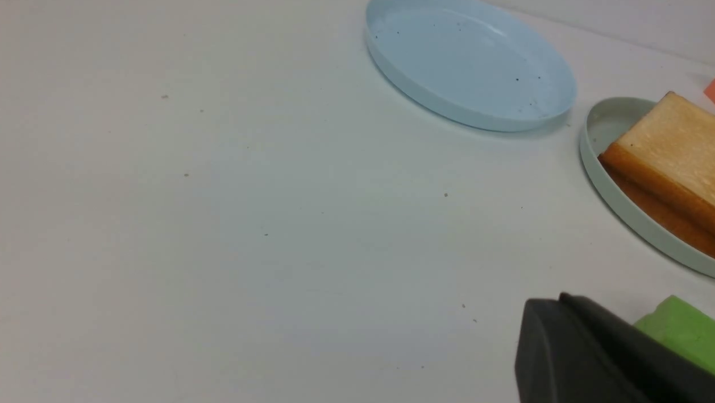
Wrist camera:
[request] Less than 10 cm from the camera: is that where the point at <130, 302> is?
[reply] no
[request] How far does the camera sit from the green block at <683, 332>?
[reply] around 0.249 m
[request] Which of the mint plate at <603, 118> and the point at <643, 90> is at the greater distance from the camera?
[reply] the point at <643, 90>
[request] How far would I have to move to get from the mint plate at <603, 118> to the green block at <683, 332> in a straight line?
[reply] around 0.234 m
